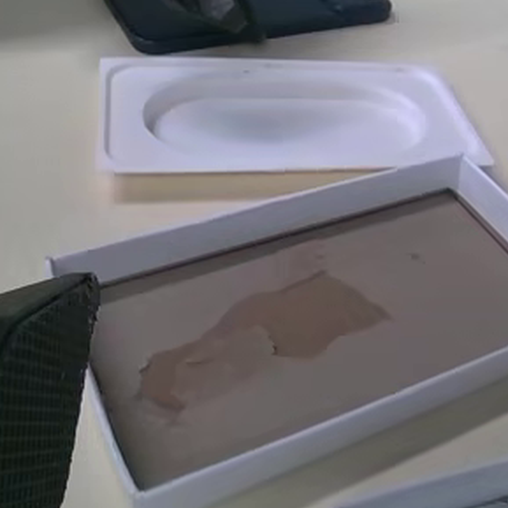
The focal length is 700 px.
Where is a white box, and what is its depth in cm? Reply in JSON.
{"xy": [146, 254], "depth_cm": 25.2}
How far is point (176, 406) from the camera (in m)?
0.214
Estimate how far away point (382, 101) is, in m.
0.346
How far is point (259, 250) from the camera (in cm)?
26.5
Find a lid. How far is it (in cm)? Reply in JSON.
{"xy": [176, 116], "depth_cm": 32.5}
